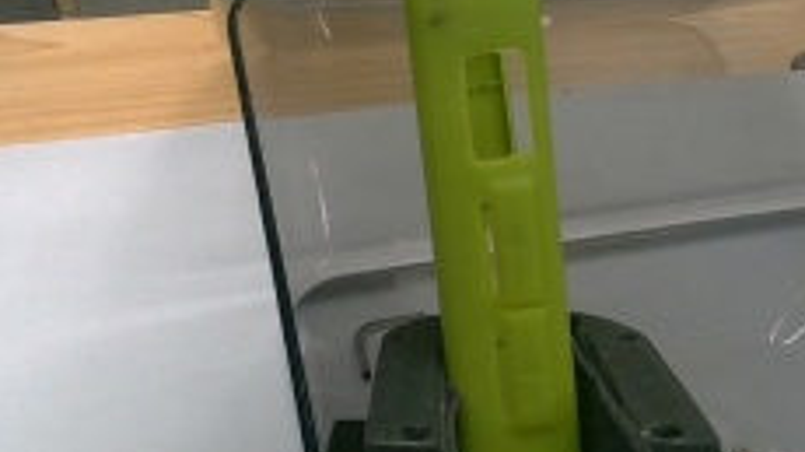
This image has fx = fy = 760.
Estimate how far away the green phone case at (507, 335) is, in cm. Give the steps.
Physical size: about 1.6 cm
Endpoints: (441, 343), (570, 328)
Size in the image = sqrt((570 - 441)^2 + (343 - 328)^2) = 130 px
Depth = focal length * physical size / size in the image = 760 * 1.6 / 130 = 9.4 cm
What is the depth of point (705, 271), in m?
0.241
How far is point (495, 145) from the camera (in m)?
0.086
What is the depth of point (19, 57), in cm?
29.9
